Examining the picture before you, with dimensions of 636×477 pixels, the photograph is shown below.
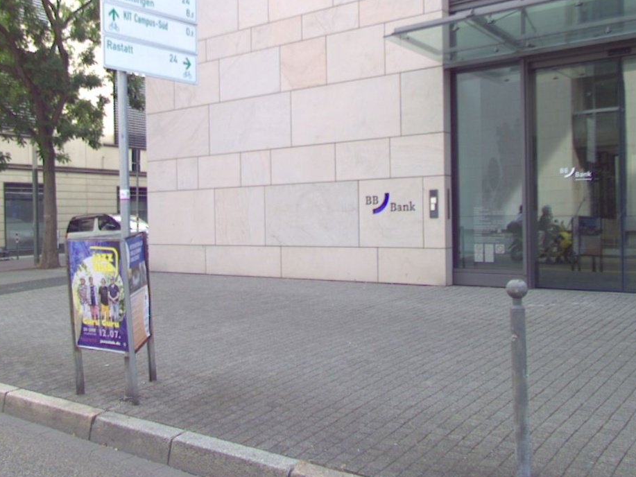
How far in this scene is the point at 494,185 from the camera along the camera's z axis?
96.6 feet

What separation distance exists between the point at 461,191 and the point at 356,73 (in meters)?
2.57

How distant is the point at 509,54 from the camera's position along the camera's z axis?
10549 millimetres

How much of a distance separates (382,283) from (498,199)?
18873 millimetres

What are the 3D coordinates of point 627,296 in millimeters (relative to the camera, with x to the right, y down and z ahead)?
(3951, 721, 9724)

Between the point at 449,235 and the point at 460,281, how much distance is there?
734mm

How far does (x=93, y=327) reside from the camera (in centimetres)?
810

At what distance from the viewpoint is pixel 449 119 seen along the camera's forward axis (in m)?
11.2

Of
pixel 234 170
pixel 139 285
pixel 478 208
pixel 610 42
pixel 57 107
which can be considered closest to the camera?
pixel 139 285

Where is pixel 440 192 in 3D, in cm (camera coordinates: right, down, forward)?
(185, -70, 1116)

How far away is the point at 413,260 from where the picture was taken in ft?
37.6

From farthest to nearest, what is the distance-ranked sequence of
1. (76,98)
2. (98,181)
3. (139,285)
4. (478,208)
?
(98,181)
(76,98)
(478,208)
(139,285)

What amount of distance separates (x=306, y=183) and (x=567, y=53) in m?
4.55

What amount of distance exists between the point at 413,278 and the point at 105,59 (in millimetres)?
7458

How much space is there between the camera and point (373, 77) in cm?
1172

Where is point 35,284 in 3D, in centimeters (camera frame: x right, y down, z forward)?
(-557, 89, 1304)

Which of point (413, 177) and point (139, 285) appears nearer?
point (139, 285)

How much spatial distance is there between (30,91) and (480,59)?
41.7 feet

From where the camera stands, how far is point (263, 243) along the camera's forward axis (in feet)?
42.9

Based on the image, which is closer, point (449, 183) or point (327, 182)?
point (449, 183)

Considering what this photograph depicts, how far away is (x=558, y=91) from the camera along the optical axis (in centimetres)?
2779

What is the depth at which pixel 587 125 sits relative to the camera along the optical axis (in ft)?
54.9

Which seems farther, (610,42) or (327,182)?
(327,182)
